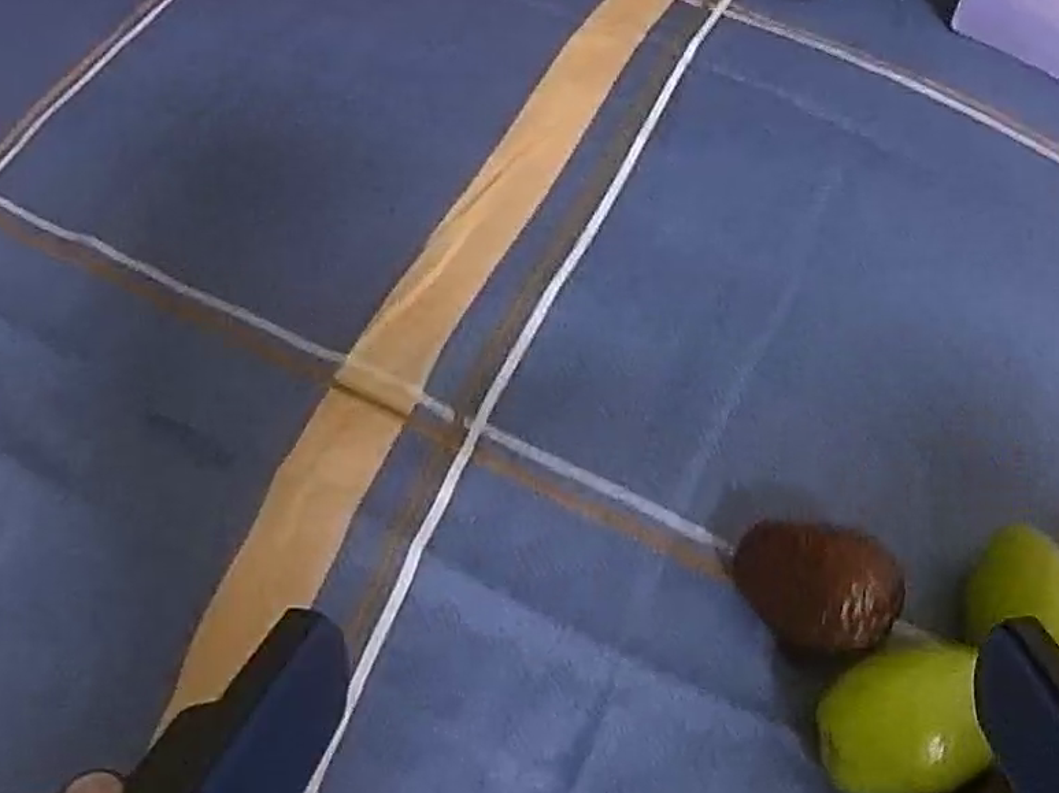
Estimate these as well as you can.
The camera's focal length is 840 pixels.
how wide the brown wrinkled fruit located at <826, 588> is?
[1] 0.043 m
[2] 0.066 m
[3] 0.028 m
[4] 0.018 m
1
At what distance from the camera does the brown wrinkled fruit located at <826, 588> appear?
[1] 0.105 m
[2] 0.196 m
2
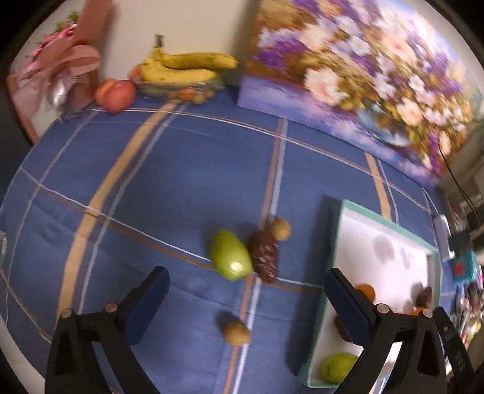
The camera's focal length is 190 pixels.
how wide the green fruit located at <229, 255> is?
[1] 0.062 m
[2] 0.035 m
2
At what distance from the camera does the green fruit located at <229, 255> appear?
[1] 0.314 m
[2] 0.166 m
2
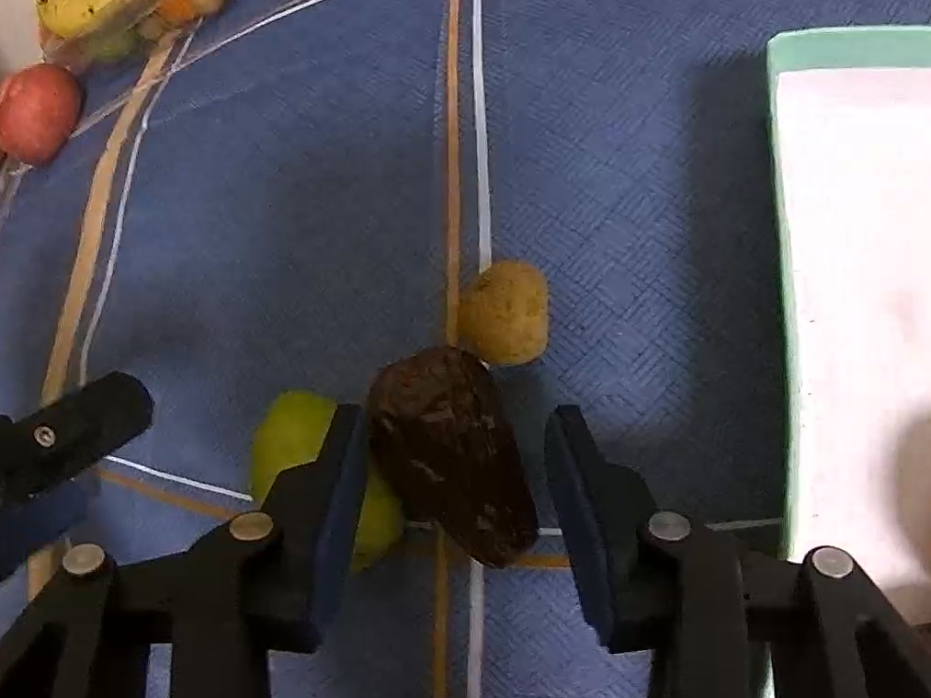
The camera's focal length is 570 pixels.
how wide the dark wrinkled fruit located at <442, 439> is?
[1] 0.007 m
[2] 0.014 m
[3] 0.029 m
[4] 0.004 m
3
At what distance from the camera does the green fruit located at <294, 426> appear?
[1] 0.131 m
[2] 0.238 m
[3] 0.434 m
1
